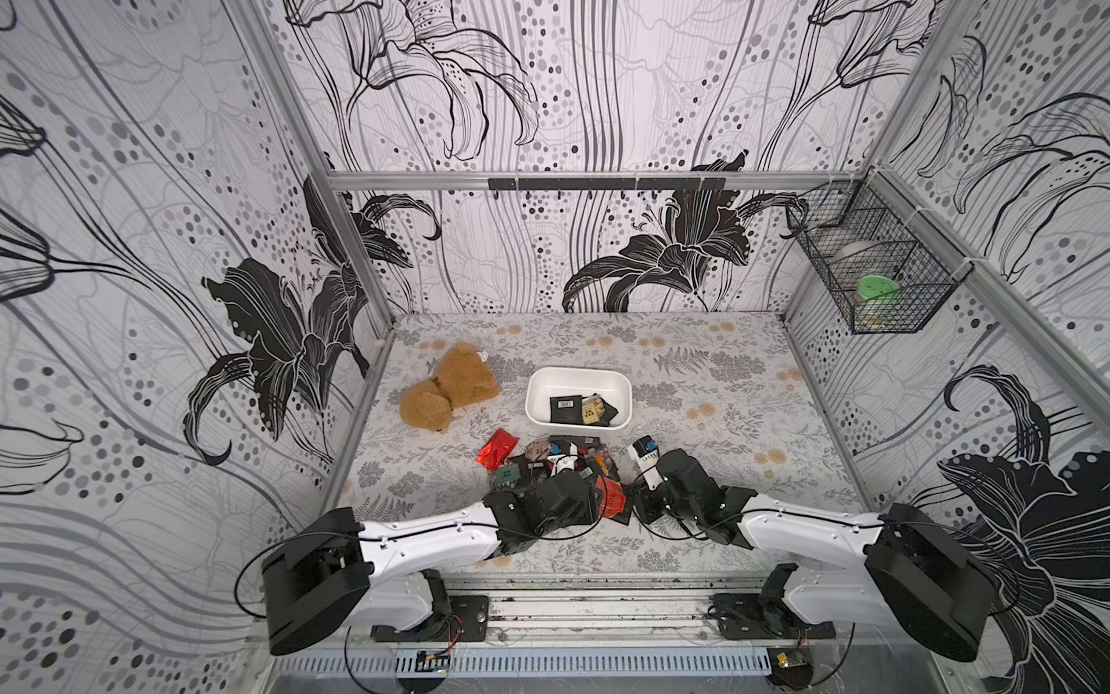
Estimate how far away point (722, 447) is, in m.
0.973
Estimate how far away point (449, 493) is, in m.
0.907
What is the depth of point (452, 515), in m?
0.545
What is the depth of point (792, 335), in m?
1.257
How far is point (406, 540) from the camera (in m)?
0.480
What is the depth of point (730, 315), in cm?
125.0
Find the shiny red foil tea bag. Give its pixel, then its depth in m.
(495, 451), 0.943 m
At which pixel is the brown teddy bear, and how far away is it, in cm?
(464, 376), 97.1 cm
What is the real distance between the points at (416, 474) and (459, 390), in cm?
20.6
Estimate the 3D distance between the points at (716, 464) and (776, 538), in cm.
38.6
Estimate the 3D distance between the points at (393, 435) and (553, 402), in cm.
38.4
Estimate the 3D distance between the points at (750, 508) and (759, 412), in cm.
47.5
